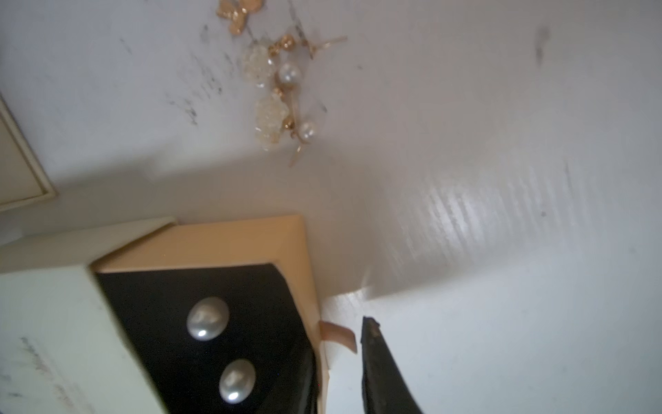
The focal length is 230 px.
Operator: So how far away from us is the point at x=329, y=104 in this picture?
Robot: ~3 in
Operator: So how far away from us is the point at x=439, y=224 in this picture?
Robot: ~4 in
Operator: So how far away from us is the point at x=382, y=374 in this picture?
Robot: ~3 in
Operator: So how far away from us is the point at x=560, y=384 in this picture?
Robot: ~4 in
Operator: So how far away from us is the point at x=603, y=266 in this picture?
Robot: ~4 in
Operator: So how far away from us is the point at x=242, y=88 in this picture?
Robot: ~3 in
